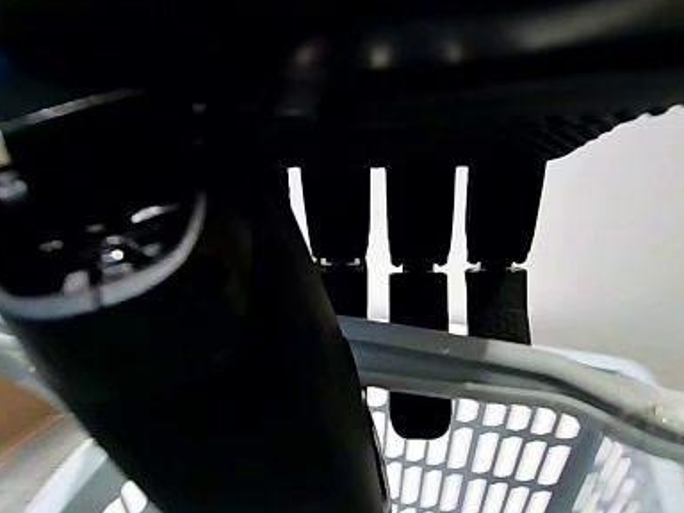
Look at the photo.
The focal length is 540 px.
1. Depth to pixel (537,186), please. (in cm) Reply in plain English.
The camera is separated from pixel (537,186) by 10.4 centimeters.
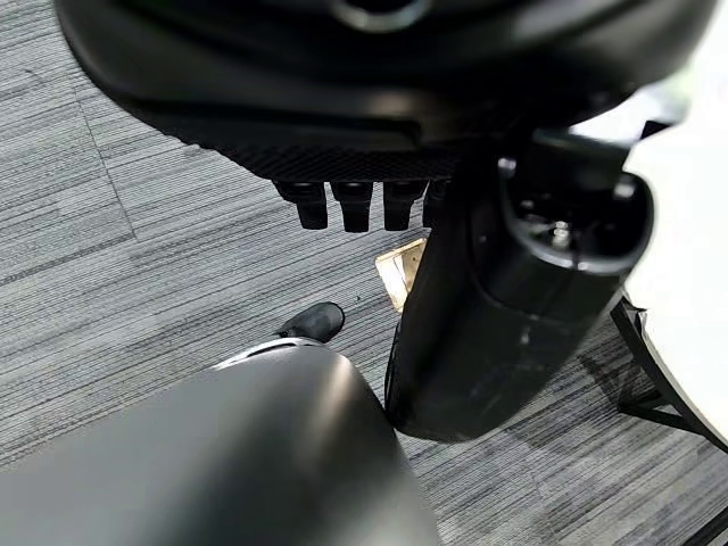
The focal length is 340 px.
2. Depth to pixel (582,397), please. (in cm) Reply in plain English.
The camera is separated from pixel (582,397) by 69.5 centimeters.
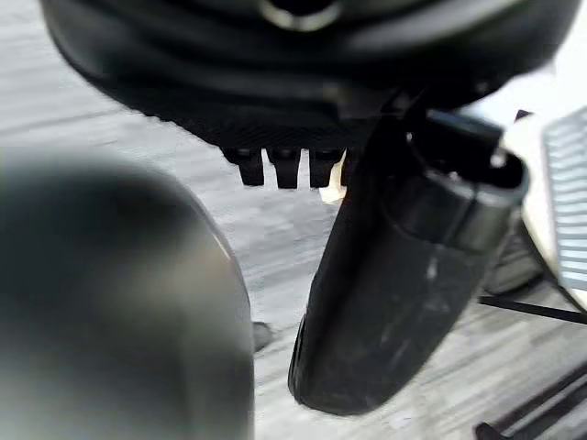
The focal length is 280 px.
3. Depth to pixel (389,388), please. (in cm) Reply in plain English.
The camera is separated from pixel (389,388) by 7.2 centimeters.
